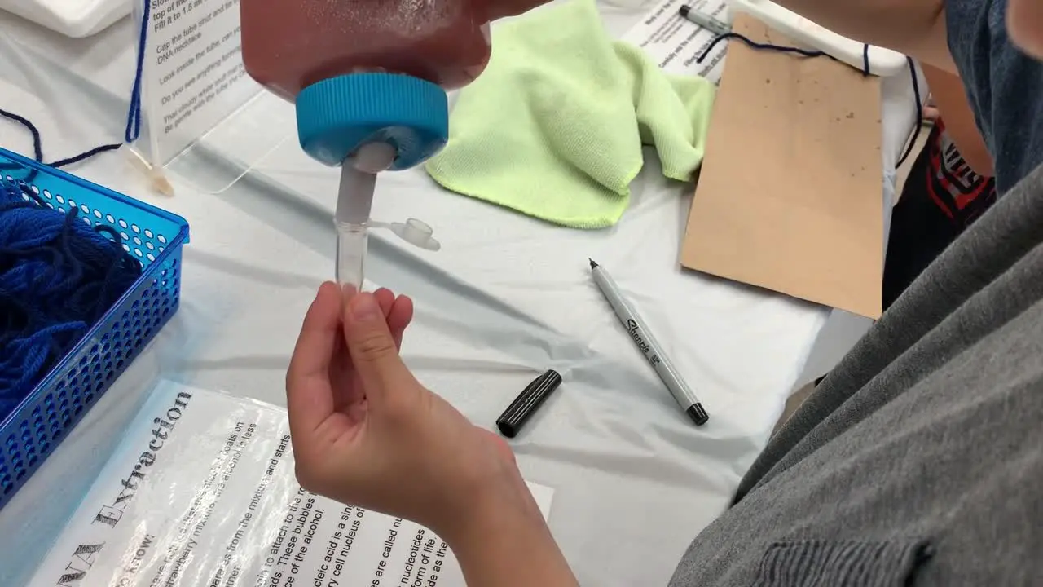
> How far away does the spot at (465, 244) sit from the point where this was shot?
26.5 in
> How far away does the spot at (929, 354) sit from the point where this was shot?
15.5 in
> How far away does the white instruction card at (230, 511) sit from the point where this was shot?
21.1 in
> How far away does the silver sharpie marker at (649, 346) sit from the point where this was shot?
24.5 in
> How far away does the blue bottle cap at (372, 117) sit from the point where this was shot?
17.4 in
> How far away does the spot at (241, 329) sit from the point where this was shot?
23.9 in
